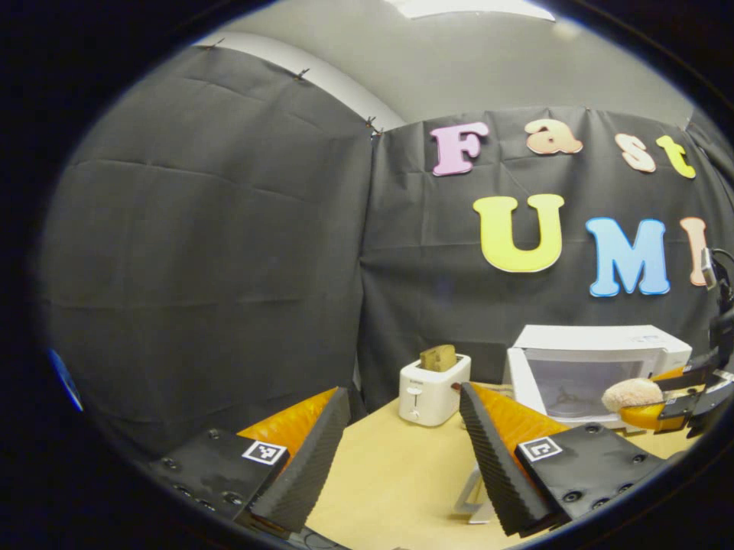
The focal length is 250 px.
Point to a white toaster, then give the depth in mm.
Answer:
[433,390], 488 mm

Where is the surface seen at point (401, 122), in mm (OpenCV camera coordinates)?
(329, -2035, 2323)

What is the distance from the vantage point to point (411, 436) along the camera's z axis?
1.515 feet

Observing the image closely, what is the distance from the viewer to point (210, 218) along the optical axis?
23.90 inches

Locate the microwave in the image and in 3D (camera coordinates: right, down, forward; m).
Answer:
(602, 354), at (0.437, 0.174, 0.274)

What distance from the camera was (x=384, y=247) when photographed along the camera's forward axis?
1.03 meters

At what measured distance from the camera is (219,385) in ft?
1.86

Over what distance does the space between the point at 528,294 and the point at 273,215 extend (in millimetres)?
933

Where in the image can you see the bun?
[631, 394]

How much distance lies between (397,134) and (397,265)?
0.91 meters

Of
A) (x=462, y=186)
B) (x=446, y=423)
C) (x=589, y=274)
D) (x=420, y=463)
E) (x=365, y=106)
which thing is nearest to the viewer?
(x=420, y=463)

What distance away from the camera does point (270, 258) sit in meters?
0.75

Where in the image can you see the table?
(402,473)

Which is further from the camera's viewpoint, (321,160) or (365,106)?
(365,106)

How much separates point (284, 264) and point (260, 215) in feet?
0.68

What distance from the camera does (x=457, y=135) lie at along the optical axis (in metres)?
0.99

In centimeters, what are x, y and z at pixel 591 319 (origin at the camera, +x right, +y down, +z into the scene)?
(75.3, 17.2, 55.3)

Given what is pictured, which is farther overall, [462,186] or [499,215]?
[462,186]

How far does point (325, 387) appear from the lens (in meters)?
0.84

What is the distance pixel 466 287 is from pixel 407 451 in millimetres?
657

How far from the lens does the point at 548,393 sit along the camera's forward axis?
12.83 inches
